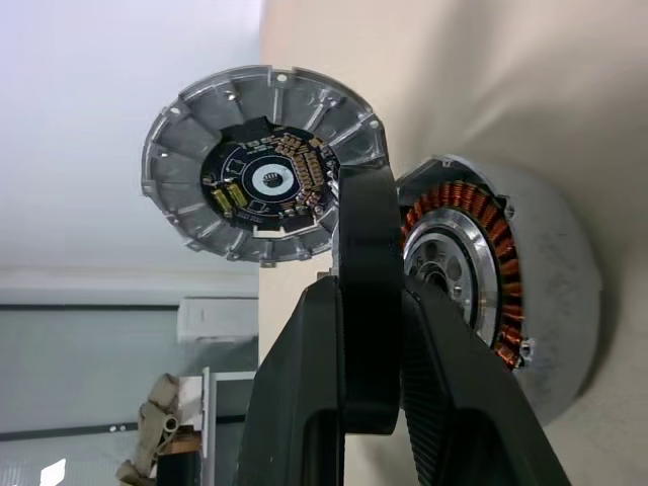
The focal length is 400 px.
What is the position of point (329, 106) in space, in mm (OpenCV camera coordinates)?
(2, -44, 129)

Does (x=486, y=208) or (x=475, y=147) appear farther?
(x=475, y=147)

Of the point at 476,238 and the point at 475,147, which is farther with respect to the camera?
the point at 475,147

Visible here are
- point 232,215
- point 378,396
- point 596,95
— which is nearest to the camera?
point 378,396

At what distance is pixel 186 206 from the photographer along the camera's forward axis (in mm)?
150

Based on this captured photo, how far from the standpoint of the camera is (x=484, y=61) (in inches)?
6.24

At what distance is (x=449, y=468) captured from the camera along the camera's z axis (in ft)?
0.212

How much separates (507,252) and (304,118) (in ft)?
0.248

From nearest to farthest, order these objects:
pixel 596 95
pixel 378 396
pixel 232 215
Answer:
pixel 378 396 < pixel 596 95 < pixel 232 215

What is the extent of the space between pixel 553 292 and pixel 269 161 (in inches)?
3.92

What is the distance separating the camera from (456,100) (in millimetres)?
175

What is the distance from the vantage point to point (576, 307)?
0.098m

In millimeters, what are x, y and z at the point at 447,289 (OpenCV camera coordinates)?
(44, 16, 140)

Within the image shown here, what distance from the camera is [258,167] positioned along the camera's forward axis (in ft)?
0.482

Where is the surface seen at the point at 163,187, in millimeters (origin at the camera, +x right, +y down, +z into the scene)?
(-57, -20, 141)

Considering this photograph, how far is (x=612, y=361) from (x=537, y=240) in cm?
4.0

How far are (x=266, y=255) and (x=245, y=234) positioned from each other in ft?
0.049

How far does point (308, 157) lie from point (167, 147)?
49mm

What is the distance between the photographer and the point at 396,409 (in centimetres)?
9.0

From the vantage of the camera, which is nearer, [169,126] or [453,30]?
[169,126]

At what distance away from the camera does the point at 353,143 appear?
5.68 inches

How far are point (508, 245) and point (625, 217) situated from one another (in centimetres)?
3.0

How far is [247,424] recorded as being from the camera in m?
0.065
